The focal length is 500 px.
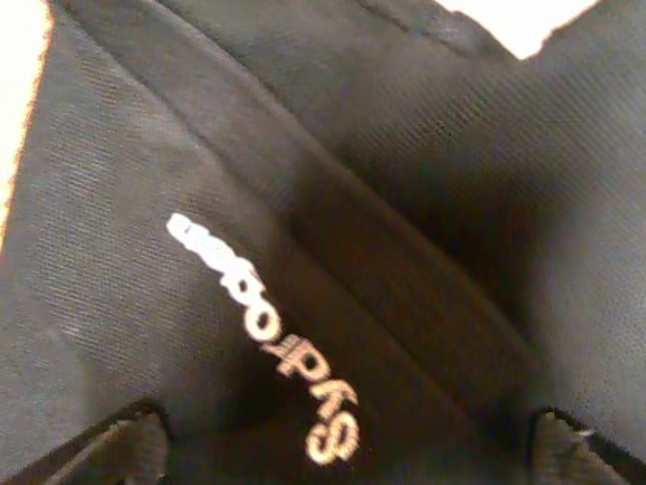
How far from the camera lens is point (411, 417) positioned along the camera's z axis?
0.335ft

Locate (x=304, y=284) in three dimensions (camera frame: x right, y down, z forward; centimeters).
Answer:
(-0.4, 0.9, 10.6)

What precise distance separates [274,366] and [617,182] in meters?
0.077

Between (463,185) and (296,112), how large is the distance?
0.120ft

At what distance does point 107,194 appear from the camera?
116mm

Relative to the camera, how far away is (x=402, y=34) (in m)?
0.097

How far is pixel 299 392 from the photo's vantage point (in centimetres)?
10.7

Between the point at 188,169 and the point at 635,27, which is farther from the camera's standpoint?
the point at 188,169

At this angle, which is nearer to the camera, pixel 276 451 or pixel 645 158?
pixel 645 158

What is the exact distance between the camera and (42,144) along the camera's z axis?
0.118 m

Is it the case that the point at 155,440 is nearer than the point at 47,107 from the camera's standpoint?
Yes

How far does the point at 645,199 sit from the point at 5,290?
142mm

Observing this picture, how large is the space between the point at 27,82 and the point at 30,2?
1.7 cm

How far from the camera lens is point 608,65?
0.290 ft

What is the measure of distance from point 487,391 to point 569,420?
0.056 feet

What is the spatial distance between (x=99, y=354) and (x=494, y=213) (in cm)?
9.5

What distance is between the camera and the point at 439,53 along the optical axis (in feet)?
0.312

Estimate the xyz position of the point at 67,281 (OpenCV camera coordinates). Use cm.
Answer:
(-6.0, 0.9, 12.1)

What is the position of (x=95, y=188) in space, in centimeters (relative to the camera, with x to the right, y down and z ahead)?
(-5.1, -1.2, 11.6)

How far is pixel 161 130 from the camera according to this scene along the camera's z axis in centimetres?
11.1

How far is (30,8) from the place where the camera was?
11.6 centimetres
